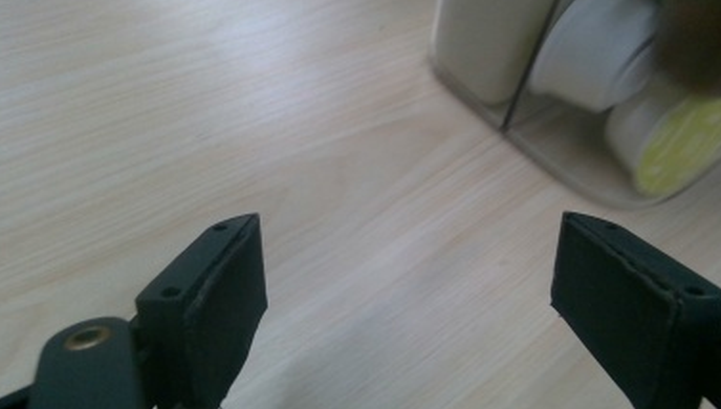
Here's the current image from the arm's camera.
> Say the depth of the spot at column 496, row 165.
It's about 19.6 cm away.
> camera-to-spot at column 683, row 75 minus camera-to-spot at column 188, row 285?
7.6 cm.
> Can you tell me whether the spot at column 704, row 360 or the spot at column 152, row 180 is closer to the camera?
The spot at column 704, row 360 is nearer.
> I want to know how far the spot at column 469, row 94 is from the camera.
Close to 21.8 cm.
> distance from camera to the spot at column 431, row 50?
Roughly 23.8 cm from the viewpoint.
> Q: distance between the spot at column 431, row 50 and the spot at column 188, row 285?
21.0 cm or so.
> I want to know how far the spot at column 469, row 94 is from the spot at column 496, row 165.
Close to 4.5 cm.
